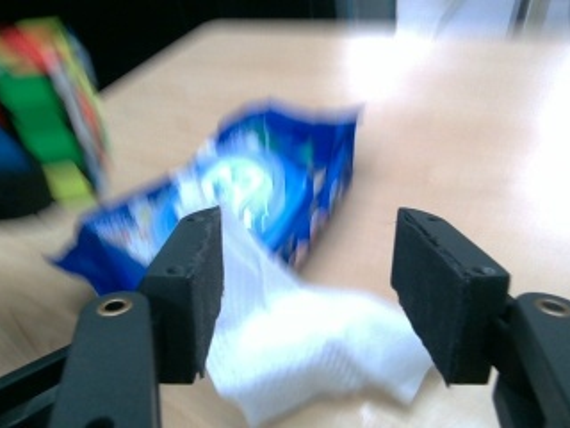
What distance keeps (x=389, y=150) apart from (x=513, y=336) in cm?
23.4

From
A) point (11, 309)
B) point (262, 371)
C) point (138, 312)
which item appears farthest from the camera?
point (11, 309)

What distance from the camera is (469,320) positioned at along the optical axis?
0.069m

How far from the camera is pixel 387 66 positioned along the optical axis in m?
0.372

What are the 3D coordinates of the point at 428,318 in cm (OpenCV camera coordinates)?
(2.9, 2.1, 8.0)

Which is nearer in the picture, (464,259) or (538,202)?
(464,259)

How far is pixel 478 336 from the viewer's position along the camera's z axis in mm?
70

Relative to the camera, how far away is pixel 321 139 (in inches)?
11.11

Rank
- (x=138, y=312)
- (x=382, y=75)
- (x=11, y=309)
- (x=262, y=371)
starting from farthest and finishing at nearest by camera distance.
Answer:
1. (x=382, y=75)
2. (x=11, y=309)
3. (x=262, y=371)
4. (x=138, y=312)

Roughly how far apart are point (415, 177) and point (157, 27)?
114.9 cm

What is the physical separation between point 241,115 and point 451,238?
0.832 ft

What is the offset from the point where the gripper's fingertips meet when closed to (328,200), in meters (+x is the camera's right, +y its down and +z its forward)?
(0.019, -0.014, 0.113)

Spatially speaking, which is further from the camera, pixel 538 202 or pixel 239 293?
pixel 538 202

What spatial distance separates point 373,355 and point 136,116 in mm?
347

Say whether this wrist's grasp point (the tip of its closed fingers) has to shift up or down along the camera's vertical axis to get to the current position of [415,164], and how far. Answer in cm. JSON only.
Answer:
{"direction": "up", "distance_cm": 4.0}

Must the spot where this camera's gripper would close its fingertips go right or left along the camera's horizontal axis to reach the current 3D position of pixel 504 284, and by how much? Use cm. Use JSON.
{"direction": "right", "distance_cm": 3.1}

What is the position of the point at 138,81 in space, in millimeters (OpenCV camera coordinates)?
(-184, -166, 479)

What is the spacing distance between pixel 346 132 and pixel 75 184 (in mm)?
166

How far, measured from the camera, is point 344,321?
0.196 m

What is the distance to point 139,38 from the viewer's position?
3.686ft

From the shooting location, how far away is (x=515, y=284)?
0.637ft

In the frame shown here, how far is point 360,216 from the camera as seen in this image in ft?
0.808

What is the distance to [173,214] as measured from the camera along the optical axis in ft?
0.807

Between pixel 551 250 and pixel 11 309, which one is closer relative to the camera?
pixel 551 250

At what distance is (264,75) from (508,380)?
0.394 m

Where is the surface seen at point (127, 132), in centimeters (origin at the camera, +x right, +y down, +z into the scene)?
(-16.0, -8.2, 38.9)

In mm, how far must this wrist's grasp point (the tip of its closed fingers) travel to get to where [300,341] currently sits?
93
